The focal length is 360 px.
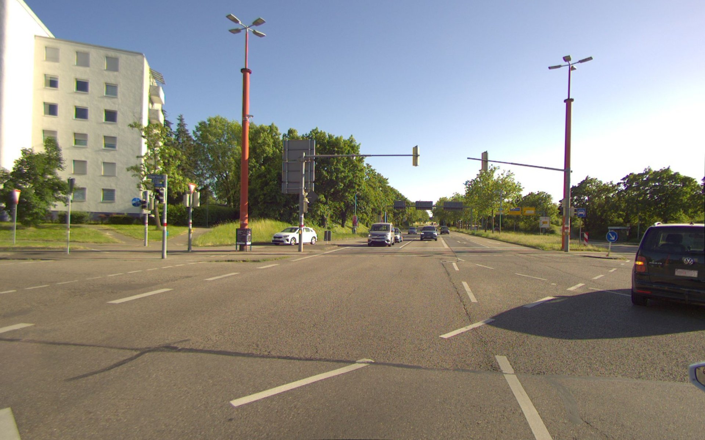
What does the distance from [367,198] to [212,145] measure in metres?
34.6

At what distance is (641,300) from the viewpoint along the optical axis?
23.8 feet

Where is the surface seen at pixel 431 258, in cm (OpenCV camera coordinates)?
(333, 150, 1582)

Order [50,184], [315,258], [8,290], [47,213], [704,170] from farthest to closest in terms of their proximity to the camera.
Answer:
[704,170] → [47,213] → [50,184] → [315,258] → [8,290]

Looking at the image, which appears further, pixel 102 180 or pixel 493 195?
pixel 493 195

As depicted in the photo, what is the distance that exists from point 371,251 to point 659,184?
2228 inches

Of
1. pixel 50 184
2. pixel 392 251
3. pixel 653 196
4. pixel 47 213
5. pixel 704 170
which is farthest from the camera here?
pixel 653 196

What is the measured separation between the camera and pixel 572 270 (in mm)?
11831

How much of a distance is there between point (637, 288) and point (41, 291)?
1129 centimetres

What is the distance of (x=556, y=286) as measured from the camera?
8.63 meters

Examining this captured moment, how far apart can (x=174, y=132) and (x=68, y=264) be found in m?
61.2

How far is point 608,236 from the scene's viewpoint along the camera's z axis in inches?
808

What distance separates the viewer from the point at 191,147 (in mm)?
71364

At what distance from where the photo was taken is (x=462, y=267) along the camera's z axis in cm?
1251

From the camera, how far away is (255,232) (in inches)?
1265

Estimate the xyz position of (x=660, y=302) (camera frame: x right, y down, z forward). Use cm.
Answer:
(596, 150, 706)

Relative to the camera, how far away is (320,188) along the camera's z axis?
42.8 meters

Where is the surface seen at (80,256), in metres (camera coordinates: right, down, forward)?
(-10.54, 1.24, 13.86)

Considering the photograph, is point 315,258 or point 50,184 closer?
point 315,258

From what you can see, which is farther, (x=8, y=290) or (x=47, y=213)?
(x=47, y=213)

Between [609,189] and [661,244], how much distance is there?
8425 cm

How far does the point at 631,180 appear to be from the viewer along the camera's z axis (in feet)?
188

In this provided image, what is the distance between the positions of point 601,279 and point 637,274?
4.09 meters
